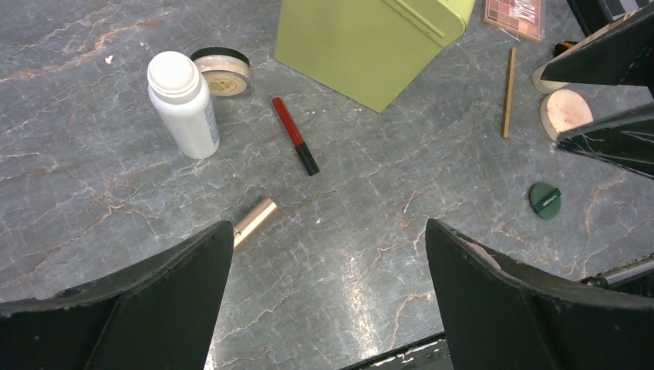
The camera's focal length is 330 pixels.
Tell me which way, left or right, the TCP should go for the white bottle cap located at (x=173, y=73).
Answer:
left
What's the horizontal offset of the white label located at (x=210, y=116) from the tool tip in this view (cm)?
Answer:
Maybe 10.1 centimetres to the left.
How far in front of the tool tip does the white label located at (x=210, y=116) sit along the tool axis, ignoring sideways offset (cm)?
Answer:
Roughly 14.7 centimetres.
